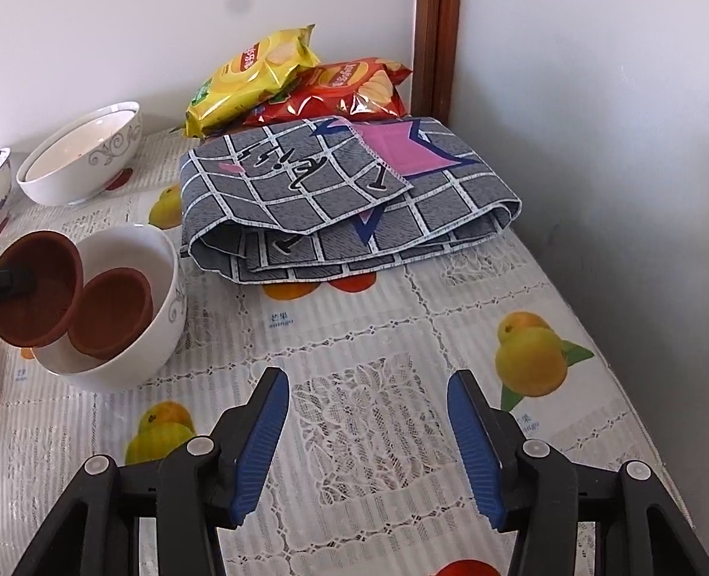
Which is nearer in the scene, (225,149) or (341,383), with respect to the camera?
(341,383)

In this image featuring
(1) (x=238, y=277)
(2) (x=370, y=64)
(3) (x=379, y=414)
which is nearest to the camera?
(3) (x=379, y=414)

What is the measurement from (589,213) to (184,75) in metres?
0.574

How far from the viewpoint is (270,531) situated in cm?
15.8

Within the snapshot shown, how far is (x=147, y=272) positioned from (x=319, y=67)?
0.339 m

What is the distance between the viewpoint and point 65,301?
164 mm

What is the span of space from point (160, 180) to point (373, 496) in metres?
0.390

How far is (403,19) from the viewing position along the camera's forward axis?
0.466 m

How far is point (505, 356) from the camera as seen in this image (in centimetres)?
22.2

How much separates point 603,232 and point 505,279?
0.170 m

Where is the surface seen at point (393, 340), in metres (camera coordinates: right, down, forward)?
(0.025, 0.034, 0.233)

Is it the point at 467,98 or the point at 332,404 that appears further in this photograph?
the point at 467,98

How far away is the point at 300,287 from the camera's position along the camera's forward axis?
262 mm

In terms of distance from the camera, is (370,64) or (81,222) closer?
(81,222)

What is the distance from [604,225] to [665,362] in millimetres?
161

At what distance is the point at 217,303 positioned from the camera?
0.254 m

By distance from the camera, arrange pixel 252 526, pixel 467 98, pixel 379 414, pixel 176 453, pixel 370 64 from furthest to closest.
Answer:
1. pixel 467 98
2. pixel 370 64
3. pixel 379 414
4. pixel 252 526
5. pixel 176 453

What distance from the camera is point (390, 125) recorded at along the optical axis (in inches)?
13.10

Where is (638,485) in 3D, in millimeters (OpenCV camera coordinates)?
(63, 44, 54)

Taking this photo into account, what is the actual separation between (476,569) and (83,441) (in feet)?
0.832

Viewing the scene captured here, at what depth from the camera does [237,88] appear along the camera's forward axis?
358 mm

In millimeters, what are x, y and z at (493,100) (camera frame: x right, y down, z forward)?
(192, -261, 434)

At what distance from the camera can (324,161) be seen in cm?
31.2
